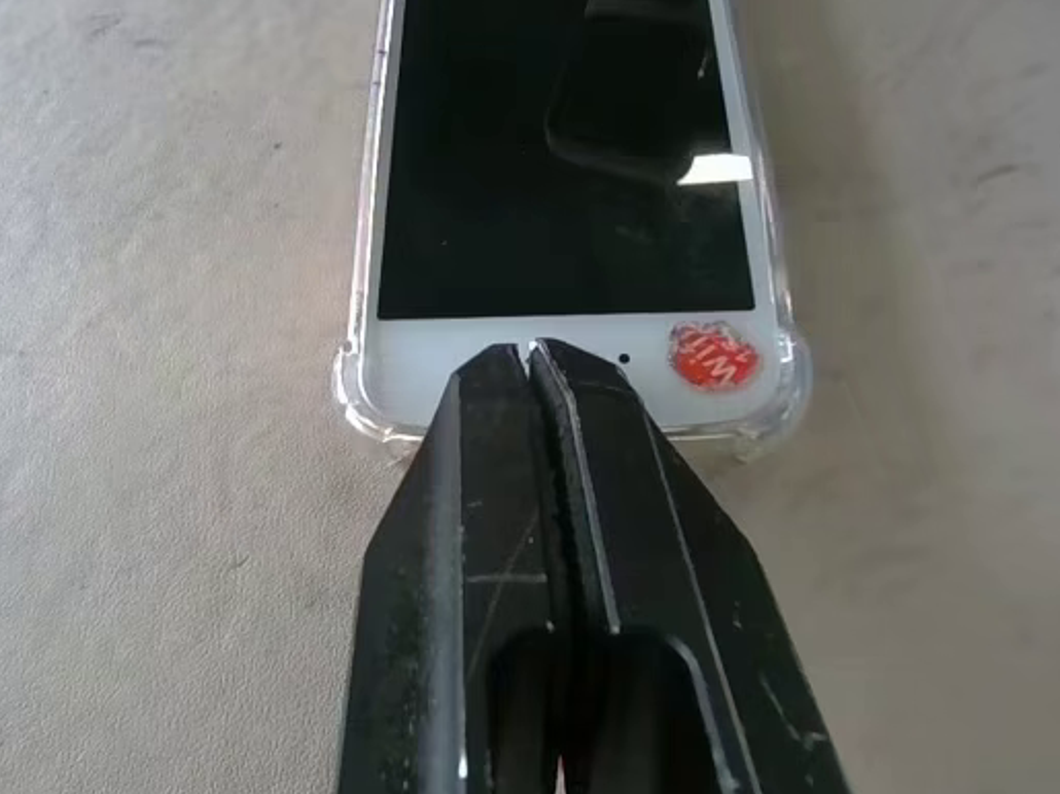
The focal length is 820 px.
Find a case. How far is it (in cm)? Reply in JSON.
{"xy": [750, 435], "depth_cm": 10.0}
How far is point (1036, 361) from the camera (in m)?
0.099
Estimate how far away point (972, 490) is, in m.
0.094
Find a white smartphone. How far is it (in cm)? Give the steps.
Position in the image: (567, 186)
Endpoints: (370, 133), (759, 131)
Apparent span = √((759 - 370)² + (133 - 131)²) = 389 px
Physical span ≈ 5.8 cm
Depth = focal length × physical span / apparent span = 820 × 5.8 / 389 = 12.2 cm
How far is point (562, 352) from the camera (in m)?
0.098
